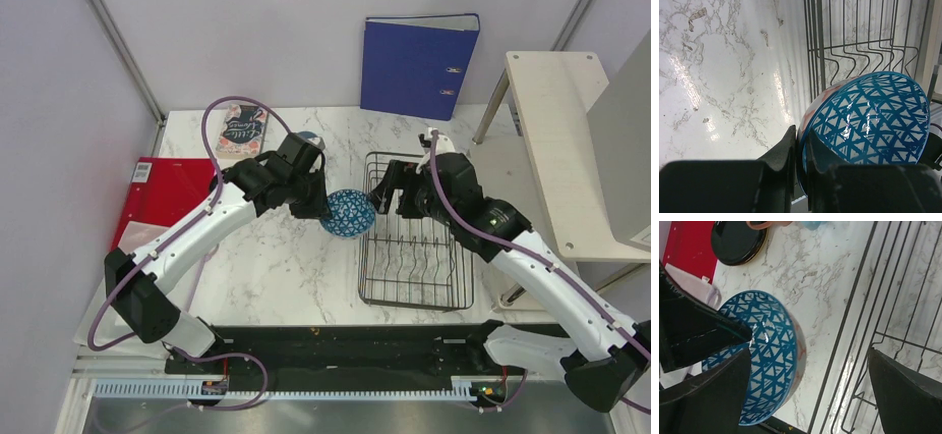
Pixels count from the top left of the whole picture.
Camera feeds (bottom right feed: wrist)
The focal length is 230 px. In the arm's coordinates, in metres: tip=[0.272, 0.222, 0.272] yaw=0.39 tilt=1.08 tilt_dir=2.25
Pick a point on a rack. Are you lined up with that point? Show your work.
Rack: pixel (855, 293)
Spot straight below the gripper: (885, 354)
Offset right in the picture: about -0.045 m
Offset up in the picture: about 0.109 m
Picture right, in the arm's axes = (cos(yaw), sin(yaw)) = (cos(0.39), sin(0.39)) = (0.925, 0.380)
Picture up, in the arm's axes = (-sin(yaw), cos(yaw)) = (-0.380, 0.925)
Move = offset right * picture right + offset up * picture up = -0.045 * (0.925, 0.380) + 0.109 * (-0.380, 0.925) = (-0.083, 0.084) m
New position = tip + move = (0.272, 0.222) + (-0.083, 0.084) = (0.189, 0.306) m
Length of the move = sqrt((-0.083)^2 + 0.084^2) = 0.118 m
Lined up (within 0.02 m)? 0.118 >= 0.02, so no
